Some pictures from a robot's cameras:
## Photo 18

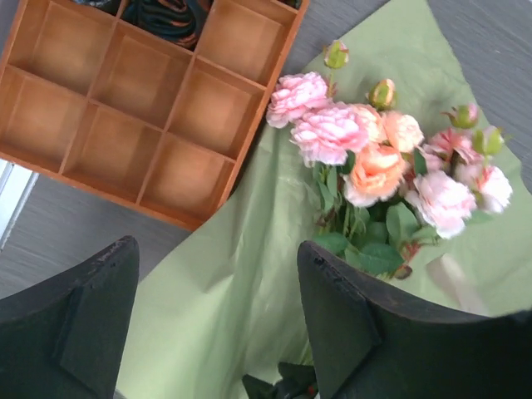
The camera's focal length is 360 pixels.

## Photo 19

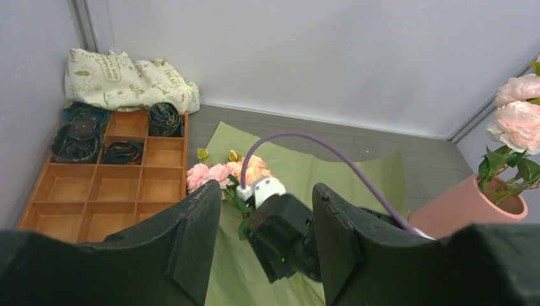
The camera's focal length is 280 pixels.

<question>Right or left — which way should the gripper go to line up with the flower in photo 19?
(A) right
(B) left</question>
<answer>A</answer>
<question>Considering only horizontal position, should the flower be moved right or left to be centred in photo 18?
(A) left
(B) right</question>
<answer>A</answer>
